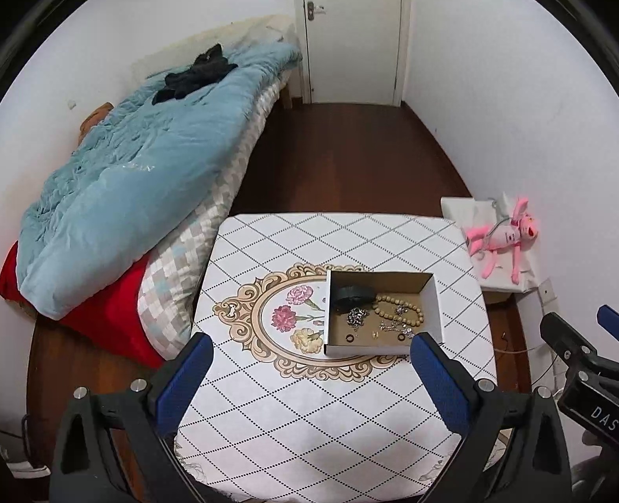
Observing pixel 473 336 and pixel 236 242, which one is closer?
pixel 473 336

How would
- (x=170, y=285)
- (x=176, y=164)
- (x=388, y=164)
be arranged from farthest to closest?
(x=388, y=164)
(x=176, y=164)
(x=170, y=285)

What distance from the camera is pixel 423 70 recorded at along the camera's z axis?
1303 mm

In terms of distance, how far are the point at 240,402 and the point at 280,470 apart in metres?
0.130

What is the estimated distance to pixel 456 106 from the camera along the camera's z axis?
1043mm

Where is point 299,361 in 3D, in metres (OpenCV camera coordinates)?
(-0.016, 0.174, 0.357)

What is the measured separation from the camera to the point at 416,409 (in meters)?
0.294

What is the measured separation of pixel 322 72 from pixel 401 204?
58.12 inches

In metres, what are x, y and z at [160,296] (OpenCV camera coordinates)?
(-0.295, 0.085, 0.407)

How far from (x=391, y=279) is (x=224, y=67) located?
4.878 feet

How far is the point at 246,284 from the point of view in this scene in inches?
17.35

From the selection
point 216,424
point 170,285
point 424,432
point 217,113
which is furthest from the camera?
point 217,113

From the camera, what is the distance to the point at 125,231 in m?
0.372

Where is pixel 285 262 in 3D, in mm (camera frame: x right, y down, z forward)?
(-47, 22, 464)

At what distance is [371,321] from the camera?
1.270ft

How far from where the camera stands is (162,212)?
43.2 centimetres

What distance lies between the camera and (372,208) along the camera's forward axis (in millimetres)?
1141

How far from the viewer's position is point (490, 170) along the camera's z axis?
0.868 meters

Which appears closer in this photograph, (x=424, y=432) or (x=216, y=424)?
(x=424, y=432)

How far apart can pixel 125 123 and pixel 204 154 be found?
101.2 centimetres

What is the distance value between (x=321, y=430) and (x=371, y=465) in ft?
0.337

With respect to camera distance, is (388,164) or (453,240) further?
(388,164)

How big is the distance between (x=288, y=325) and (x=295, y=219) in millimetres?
238
